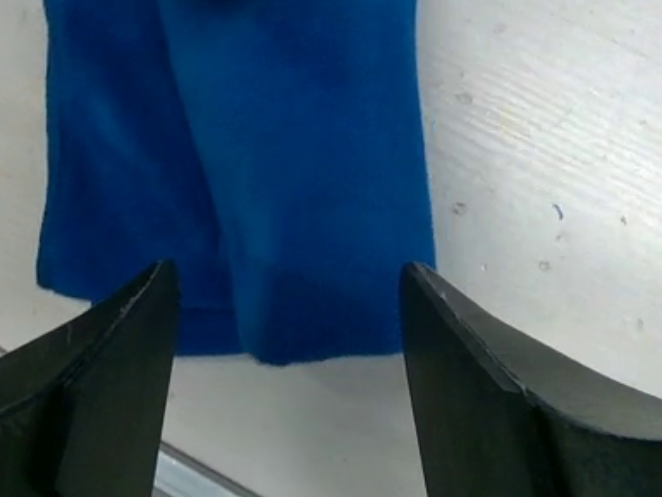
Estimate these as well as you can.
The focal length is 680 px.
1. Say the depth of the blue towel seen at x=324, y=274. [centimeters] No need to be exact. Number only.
17
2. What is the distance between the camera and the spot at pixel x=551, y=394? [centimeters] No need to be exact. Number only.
8
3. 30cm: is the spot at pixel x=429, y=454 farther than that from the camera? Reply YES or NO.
NO
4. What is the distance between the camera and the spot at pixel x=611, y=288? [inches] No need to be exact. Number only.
9
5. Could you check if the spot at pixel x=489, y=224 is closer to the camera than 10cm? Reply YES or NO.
NO
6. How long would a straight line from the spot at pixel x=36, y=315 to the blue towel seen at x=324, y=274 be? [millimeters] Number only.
127
